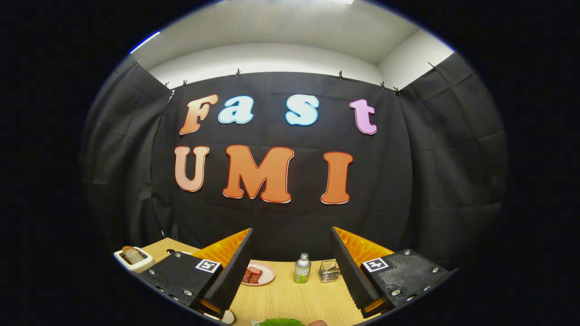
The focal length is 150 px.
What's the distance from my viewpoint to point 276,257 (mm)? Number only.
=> 683
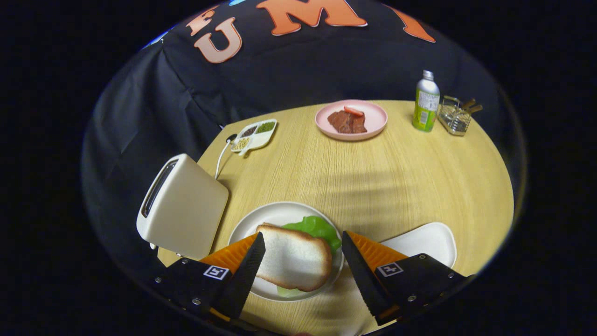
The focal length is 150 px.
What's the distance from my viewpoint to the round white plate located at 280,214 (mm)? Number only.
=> 269
